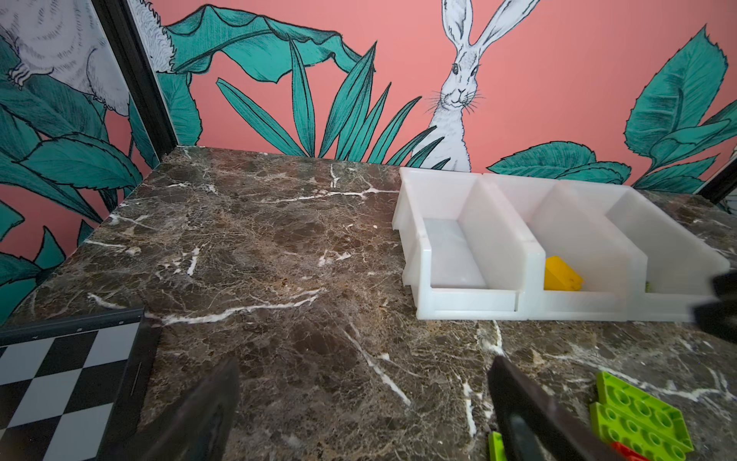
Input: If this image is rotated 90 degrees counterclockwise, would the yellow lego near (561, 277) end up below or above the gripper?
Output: Above
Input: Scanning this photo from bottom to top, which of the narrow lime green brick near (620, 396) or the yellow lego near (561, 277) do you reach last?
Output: The yellow lego
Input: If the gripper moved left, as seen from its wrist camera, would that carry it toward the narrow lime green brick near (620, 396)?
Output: No
